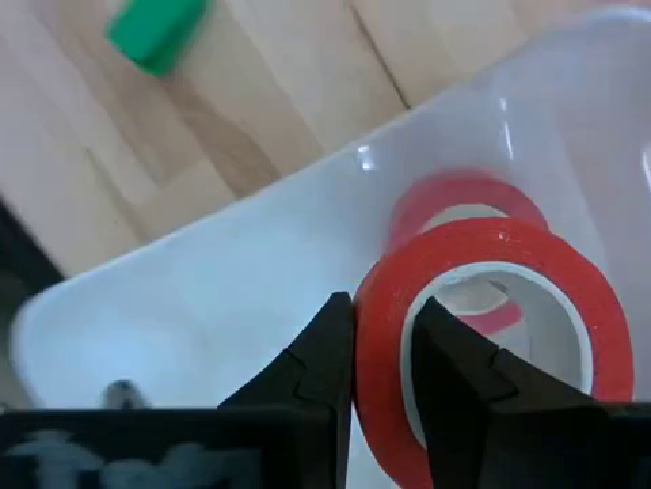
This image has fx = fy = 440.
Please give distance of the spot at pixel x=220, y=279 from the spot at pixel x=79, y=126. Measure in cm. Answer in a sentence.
The distance separating the spot at pixel x=220, y=279 and the spot at pixel x=79, y=126 is roughly 9.2 centimetres.
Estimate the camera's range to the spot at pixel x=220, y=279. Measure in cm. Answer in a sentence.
The estimated depth of the spot at pixel x=220, y=279 from the camera is 21.1 centimetres.
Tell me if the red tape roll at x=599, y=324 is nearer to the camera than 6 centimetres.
nope
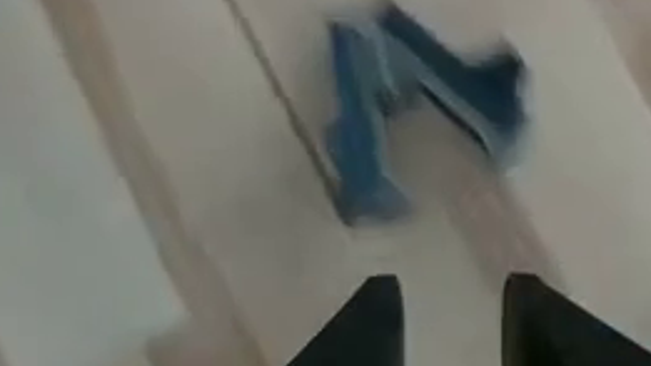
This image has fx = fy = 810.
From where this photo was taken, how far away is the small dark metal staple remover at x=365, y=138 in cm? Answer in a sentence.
The camera sees the small dark metal staple remover at x=365, y=138 at a depth of 19.0 centimetres.
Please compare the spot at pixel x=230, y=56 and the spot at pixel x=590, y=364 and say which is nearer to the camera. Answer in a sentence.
Comparing the spot at pixel x=230, y=56 with the spot at pixel x=590, y=364, the nearer to the camera is the spot at pixel x=590, y=364.
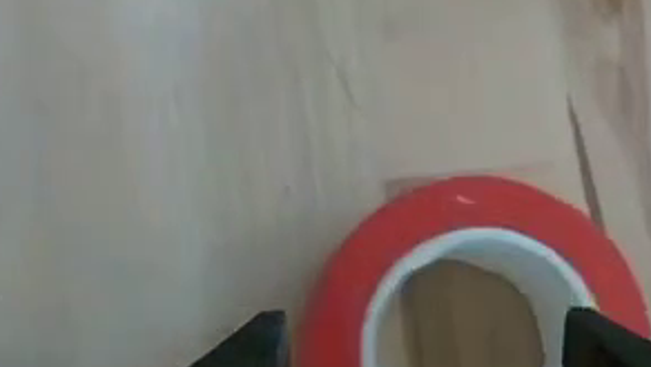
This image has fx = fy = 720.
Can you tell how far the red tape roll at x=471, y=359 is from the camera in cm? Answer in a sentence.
The range from the camera to the red tape roll at x=471, y=359 is 14.4 centimetres.
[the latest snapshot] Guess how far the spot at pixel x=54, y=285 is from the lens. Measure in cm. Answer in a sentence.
The estimated depth of the spot at pixel x=54, y=285 from the camera is 14.2 centimetres.
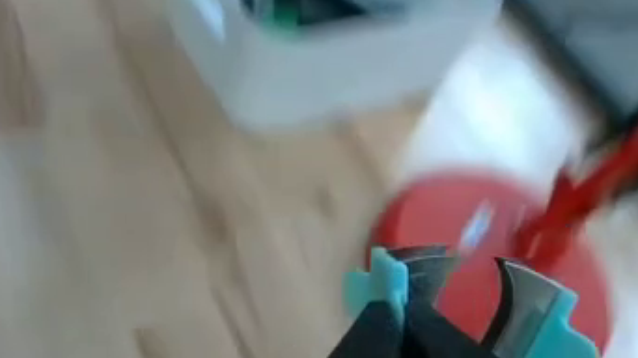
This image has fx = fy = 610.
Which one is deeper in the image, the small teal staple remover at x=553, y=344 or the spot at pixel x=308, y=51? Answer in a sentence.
Between the small teal staple remover at x=553, y=344 and the spot at pixel x=308, y=51, the one that lies farther from the camera is the spot at pixel x=308, y=51.
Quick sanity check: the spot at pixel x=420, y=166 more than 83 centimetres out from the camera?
nope
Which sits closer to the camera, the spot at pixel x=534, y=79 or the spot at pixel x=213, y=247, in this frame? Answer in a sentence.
Comparing the spot at pixel x=534, y=79 and the spot at pixel x=213, y=247, the smaller distance from the camera belongs to the spot at pixel x=213, y=247.
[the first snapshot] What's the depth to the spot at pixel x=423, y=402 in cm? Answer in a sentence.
The distance between the camera and the spot at pixel x=423, y=402 comes out to 9.0 centimetres.
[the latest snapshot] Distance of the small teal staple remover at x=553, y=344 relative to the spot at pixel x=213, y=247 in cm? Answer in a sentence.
Measured point to point, the spot at pixel x=213, y=247 and the small teal staple remover at x=553, y=344 are 22.7 centimetres apart.
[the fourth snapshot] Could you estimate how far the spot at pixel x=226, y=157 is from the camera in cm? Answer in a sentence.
Along the camera's viewing axis, the spot at pixel x=226, y=157 is 36.5 centimetres out.
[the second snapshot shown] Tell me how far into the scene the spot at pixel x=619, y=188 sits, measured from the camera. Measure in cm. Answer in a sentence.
The estimated depth of the spot at pixel x=619, y=188 from the camera is 21.0 centimetres.
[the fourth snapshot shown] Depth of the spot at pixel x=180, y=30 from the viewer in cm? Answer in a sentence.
The z-distance from the camera to the spot at pixel x=180, y=30 is 40.2 centimetres.
